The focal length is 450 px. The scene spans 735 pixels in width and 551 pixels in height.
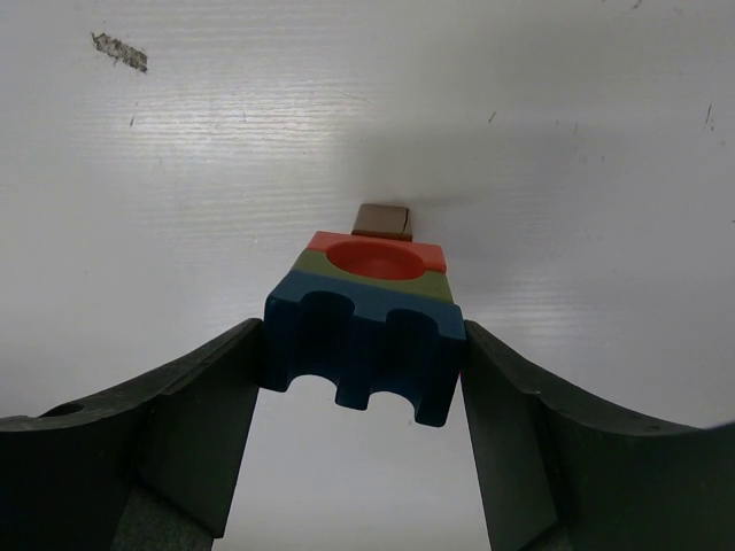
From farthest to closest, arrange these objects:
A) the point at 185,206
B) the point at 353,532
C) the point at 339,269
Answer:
the point at 353,532, the point at 185,206, the point at 339,269

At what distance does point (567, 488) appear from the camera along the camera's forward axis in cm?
6.4

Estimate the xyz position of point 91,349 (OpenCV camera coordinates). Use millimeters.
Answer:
(-199, 54, 310)

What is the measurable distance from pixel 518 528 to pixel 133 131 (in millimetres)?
272

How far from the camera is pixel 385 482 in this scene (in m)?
0.342

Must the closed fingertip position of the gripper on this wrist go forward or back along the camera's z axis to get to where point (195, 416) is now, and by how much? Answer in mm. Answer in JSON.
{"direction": "back", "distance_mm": 55}

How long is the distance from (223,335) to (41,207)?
0.748 feet

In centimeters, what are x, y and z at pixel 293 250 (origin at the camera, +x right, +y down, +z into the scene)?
(-5.2, -1.3, 27.8)

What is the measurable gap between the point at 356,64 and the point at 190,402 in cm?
20.5

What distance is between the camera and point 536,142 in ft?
0.822

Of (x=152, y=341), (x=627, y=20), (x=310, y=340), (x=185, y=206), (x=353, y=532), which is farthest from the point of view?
(x=353, y=532)

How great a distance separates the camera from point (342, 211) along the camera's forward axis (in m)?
0.269

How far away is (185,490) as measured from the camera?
0.090 metres

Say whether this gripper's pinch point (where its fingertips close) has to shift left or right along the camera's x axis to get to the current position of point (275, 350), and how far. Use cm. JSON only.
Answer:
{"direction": "left", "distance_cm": 2.4}

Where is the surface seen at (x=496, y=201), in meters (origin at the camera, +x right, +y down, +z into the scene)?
(0.069, -0.041, 0.263)

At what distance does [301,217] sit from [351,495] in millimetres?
221

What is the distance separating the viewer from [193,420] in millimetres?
93

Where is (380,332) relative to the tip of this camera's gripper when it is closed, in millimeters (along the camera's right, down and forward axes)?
(7, -2, -21)

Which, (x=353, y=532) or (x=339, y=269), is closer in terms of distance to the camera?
(x=339, y=269)

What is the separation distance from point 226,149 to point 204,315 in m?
0.109

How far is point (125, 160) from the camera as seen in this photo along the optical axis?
0.263 m

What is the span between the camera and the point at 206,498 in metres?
0.100

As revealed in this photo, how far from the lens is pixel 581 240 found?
0.883 feet

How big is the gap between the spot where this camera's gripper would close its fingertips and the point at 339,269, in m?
0.026

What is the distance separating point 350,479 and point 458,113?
0.271 m

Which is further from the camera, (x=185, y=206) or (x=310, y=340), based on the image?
(x=185, y=206)

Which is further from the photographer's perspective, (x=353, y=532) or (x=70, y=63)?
(x=353, y=532)
